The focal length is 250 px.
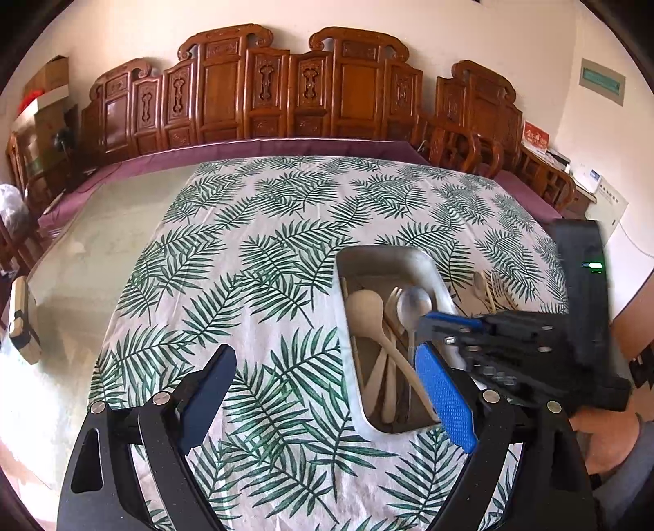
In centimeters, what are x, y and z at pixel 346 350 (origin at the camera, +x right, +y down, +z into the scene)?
(1.8, 6.6, 22.1)

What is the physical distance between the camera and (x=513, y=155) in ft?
3.863

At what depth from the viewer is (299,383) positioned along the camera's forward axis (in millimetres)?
229

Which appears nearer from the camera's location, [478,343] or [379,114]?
[478,343]

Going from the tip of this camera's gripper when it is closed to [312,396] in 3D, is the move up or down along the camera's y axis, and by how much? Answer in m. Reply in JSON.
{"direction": "down", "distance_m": 0.078}

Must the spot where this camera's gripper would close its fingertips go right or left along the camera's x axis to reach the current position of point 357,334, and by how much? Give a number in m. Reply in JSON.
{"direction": "right", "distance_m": 0.031}

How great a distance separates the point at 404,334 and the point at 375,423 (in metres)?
0.101

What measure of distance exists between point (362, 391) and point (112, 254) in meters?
0.457

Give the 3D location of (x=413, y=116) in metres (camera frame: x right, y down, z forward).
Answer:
(0.465, -0.863, 1.079)

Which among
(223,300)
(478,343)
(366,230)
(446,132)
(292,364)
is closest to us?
(478,343)

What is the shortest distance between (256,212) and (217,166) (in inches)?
10.96

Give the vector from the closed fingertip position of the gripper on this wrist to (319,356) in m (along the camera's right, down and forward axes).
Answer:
(-0.008, 0.046, 0.121)

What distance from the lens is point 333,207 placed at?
44.6 centimetres

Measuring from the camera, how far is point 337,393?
0.225 m

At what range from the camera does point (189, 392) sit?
0.250 ft

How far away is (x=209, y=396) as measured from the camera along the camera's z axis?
8.5 cm

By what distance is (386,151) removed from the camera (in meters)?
1.019

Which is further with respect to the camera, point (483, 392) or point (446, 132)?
point (446, 132)

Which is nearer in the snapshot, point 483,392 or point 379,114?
point 483,392

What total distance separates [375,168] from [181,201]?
469mm

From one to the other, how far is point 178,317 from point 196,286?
5.2 centimetres

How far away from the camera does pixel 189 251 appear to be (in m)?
0.342

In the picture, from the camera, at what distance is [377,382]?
0.210 metres

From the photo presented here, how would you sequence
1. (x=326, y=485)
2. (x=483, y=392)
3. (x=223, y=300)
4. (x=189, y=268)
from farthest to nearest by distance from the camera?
1. (x=189, y=268)
2. (x=223, y=300)
3. (x=326, y=485)
4. (x=483, y=392)

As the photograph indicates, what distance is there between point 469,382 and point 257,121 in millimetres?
1327

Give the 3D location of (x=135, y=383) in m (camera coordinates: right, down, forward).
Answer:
(-0.210, 0.116, 0.199)

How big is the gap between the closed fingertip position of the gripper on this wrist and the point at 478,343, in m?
0.102
